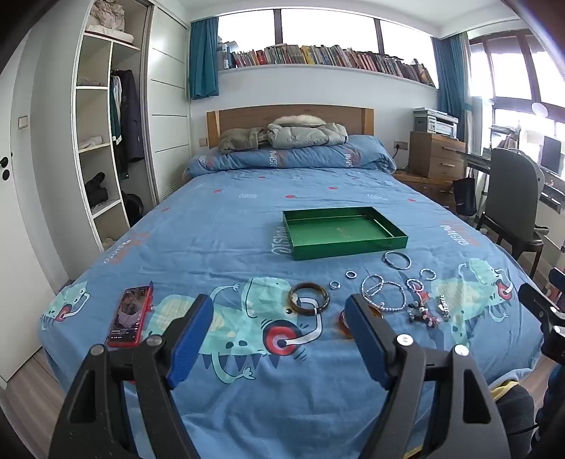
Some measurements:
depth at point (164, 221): 741 mm
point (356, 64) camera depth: 1495 mm
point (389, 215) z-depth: 690 mm
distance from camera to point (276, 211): 736 mm
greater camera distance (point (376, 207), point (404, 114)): Point (404, 114)
